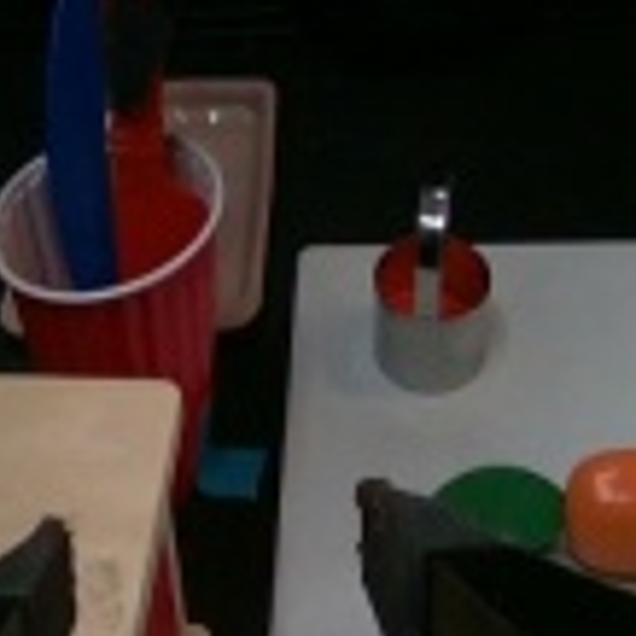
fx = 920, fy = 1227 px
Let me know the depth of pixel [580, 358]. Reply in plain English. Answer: Approximately 42.8 cm.
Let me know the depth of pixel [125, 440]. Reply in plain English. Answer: Approximately 27.3 cm.
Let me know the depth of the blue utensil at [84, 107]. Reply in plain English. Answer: Approximately 36.5 cm.
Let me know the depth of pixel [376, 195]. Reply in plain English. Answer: Approximately 51.8 cm.
